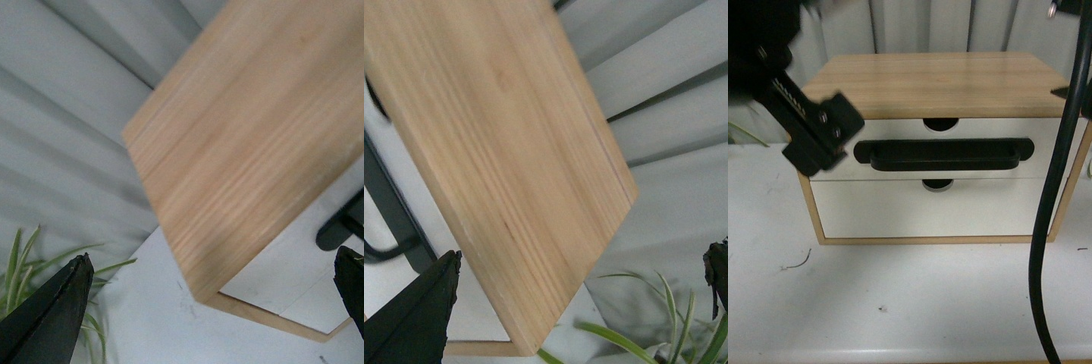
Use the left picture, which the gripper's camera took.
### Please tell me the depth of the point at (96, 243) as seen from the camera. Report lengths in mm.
It's 549 millimeters away.

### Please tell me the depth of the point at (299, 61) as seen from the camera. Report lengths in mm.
It's 215 millimeters away.

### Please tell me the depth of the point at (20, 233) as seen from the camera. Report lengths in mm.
It's 475 millimeters away.

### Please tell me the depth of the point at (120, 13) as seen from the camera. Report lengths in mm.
It's 356 millimeters away.

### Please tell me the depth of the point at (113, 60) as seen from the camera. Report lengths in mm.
It's 385 millimeters away.

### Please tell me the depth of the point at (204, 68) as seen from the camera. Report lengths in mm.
It's 308 millimeters away.

